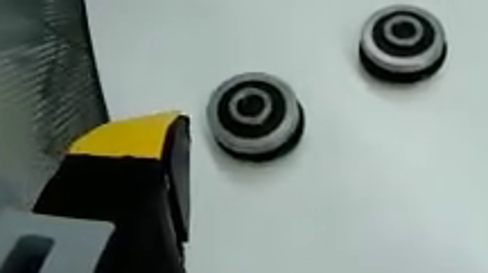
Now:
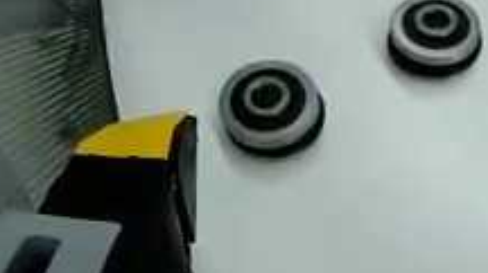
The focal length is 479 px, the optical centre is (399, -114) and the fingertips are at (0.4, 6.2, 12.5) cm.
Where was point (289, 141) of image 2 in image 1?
[273, 146]
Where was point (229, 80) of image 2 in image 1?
[215, 91]
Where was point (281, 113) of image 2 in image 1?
[264, 122]
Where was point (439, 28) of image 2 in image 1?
[406, 37]
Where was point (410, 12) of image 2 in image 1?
[379, 23]
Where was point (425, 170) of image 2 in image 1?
[400, 170]
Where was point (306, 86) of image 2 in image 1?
[286, 96]
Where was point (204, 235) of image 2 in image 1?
[196, 236]
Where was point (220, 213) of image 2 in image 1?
[212, 216]
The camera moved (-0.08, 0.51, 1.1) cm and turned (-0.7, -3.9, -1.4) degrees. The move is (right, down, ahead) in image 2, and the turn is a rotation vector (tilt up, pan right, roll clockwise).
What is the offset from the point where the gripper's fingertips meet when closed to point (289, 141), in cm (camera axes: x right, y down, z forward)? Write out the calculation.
Same point in image 1: (273, 146)
Lens distortion: too large to triangulate
Depth by eye ≈ 16.0 cm
Right of the camera ≈ -4.2 cm
Down from the camera ≈ 9.7 cm
From the fingertips = (right, down, depth) − fingertips = (-4.2, 9.7, 16.0) − (0.4, 6.2, 12.5) = (-4.6, 3.5, 3.5) cm
Would closing now pinch that exact spot? no
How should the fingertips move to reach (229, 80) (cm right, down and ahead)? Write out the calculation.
Same point in image 1: (215, 91)
Lens distortion: too large to triangulate
Depth by eye ≈ 18.0 cm
Right of the camera ≈ -7.1 cm
Down from the camera ≈ 8.1 cm
From the fingertips = (right, down, depth) − fingertips = (-7.1, 8.1, 18.0) − (0.4, 6.2, 12.5) = (-7.5, 1.9, 5.5) cm
Would closing now pinch that exact spot? no
